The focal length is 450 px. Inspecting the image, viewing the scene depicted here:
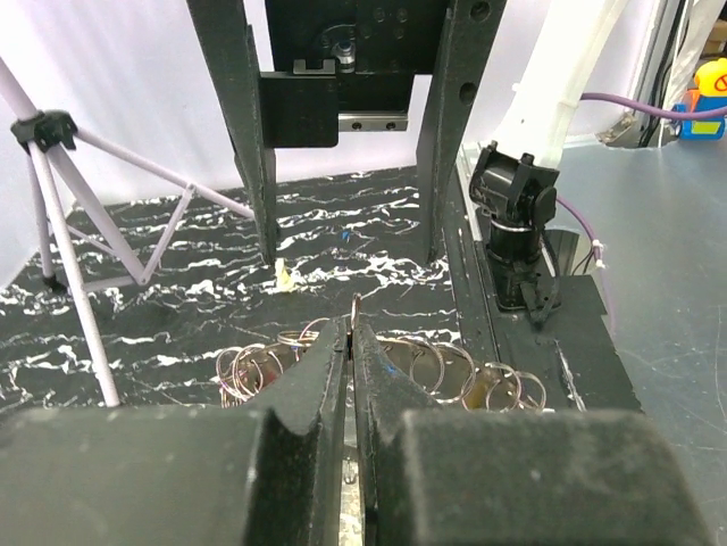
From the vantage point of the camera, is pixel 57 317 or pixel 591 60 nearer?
pixel 591 60

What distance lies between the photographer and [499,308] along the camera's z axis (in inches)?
20.81

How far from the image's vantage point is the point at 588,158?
2.346 ft

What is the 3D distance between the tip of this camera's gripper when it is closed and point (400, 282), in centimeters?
43.5

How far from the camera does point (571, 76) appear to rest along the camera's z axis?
0.413 metres

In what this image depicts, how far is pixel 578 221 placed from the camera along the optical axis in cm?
61.2

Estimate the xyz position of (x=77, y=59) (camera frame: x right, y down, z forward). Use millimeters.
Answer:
(-440, -344, 697)

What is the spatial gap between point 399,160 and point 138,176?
504mm

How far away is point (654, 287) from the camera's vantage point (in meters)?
0.510

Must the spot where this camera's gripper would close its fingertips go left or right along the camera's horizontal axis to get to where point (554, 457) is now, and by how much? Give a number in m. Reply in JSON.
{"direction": "right", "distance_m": 0.016}

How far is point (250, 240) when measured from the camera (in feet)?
2.290

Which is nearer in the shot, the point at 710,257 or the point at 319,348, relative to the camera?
the point at 319,348

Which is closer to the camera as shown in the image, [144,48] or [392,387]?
[392,387]

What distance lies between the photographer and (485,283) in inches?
22.03

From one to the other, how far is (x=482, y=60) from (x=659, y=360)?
39.8 cm

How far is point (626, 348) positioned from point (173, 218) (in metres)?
0.562

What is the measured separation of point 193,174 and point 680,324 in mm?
791

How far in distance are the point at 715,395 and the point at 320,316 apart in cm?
41.3

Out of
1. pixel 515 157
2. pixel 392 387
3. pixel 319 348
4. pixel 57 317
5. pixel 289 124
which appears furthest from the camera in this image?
pixel 57 317

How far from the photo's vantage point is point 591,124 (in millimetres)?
752

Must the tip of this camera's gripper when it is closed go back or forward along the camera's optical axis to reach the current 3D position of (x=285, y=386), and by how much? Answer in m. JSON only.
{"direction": "back", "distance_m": 0.060}

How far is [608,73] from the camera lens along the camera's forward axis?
69.8 centimetres

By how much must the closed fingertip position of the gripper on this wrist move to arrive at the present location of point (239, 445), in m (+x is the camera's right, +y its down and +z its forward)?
(-0.008, -0.004, -0.112)

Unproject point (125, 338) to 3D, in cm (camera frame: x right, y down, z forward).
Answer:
(-30.5, 8.2, 58.7)

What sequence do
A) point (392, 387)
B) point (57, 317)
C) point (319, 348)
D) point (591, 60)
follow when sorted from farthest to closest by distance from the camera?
point (57, 317) > point (591, 60) > point (319, 348) > point (392, 387)

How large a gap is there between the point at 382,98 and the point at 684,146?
2.256ft

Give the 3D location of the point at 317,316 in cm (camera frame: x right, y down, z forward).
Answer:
(-4.8, 5.0, 56.3)
